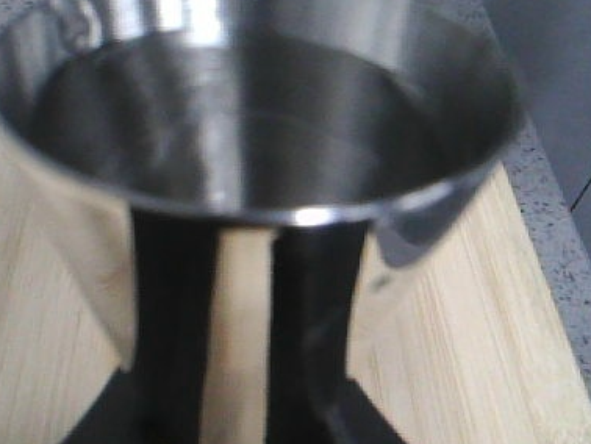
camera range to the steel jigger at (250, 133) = 4 in
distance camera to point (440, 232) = 3 in
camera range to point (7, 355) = 8 in
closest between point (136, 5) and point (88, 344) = Point (136, 5)
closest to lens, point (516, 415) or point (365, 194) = Point (365, 194)
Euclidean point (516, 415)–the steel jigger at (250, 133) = 5 in
